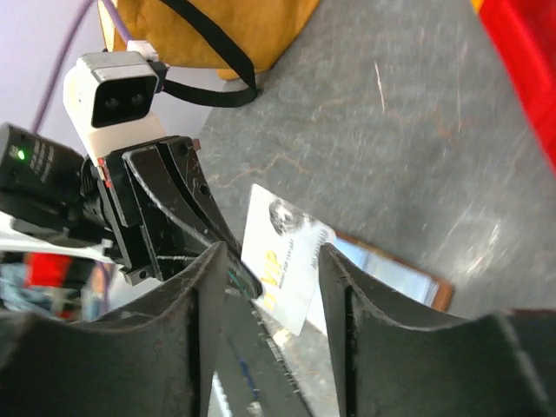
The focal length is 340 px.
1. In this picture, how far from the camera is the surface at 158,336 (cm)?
7 centimeters
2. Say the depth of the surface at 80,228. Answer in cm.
32 centimeters
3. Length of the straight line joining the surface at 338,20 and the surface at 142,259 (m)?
0.41 meters
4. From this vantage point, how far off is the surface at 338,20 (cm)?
46 centimeters
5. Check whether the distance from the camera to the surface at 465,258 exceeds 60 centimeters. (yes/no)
No
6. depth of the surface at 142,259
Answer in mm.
251 millimeters
